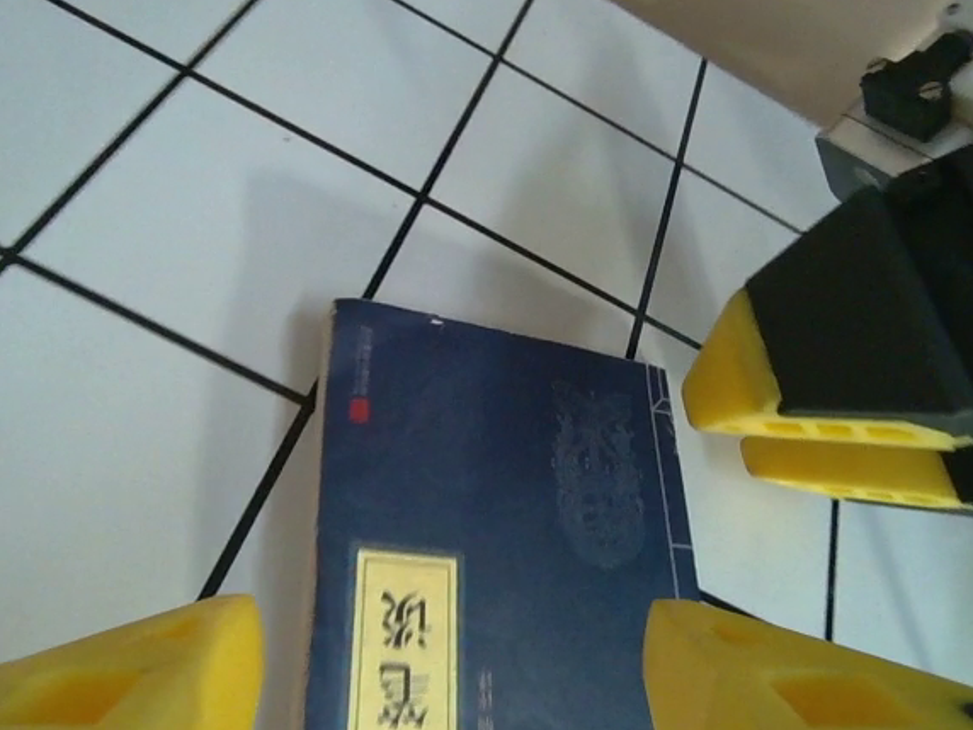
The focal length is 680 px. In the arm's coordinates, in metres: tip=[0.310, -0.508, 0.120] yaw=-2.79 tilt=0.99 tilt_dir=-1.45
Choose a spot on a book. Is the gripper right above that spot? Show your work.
Book: at (504, 535)
Where the gripper would land: (333, 683)
Error right in the picture ~ 0.049 m
Error up in the picture ~ 0.043 m
Picture right, in the arm's axes = (cos(yaw), sin(yaw)) = (cos(-2.79), sin(-2.79)) = (-0.939, -0.344)
Picture up, in the arm's axes = (-sin(yaw), cos(yaw)) = (0.344, -0.939)
Move = error right * picture right + error up * picture up = 0.049 * (-0.939, -0.344) + 0.043 * (0.344, -0.939) = (-0.031, -0.057) m
Goal = tip + move = (0.310, -0.508) + (-0.031, -0.057) = (0.279, -0.565) m
Length of the move = sqrt((-0.031)**2 + (-0.057)**2) = 0.065 m
Lined up (within 0.02 m)? 0.065 >= 0.02, so no
